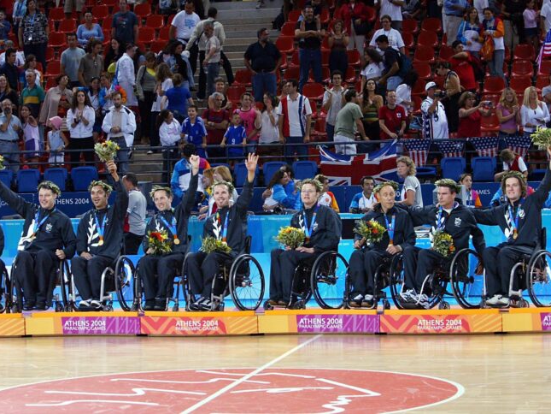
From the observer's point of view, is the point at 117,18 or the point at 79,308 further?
the point at 117,18

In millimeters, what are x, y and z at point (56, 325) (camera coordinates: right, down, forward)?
(-2355, 1274, 12337)

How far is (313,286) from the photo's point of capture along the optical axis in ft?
39.7

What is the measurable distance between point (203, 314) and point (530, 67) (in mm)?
9733

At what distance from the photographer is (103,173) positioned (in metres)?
18.2

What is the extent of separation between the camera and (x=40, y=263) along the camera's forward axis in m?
12.5

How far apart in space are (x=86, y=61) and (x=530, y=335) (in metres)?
11.2

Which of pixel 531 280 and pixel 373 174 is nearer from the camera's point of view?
pixel 531 280

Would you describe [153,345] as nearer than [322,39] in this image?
Yes

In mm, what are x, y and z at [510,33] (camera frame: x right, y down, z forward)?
(4140, -3049, 20322)

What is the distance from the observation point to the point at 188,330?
1217 cm

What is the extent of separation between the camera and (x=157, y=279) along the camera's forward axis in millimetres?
12660

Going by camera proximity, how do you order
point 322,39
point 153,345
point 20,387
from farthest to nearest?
point 322,39, point 153,345, point 20,387

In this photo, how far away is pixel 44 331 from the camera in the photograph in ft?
40.4

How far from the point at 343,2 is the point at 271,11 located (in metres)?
2.55

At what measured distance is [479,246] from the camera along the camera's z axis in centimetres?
1221

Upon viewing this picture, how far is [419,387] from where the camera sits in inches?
341

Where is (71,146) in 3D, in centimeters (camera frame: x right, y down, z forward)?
(-339, -100, 1902)

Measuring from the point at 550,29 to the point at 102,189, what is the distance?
9.55 metres

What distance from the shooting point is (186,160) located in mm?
16044

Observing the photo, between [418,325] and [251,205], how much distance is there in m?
5.70

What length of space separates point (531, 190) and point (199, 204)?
182 inches

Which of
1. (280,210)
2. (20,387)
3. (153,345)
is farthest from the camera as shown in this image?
(280,210)
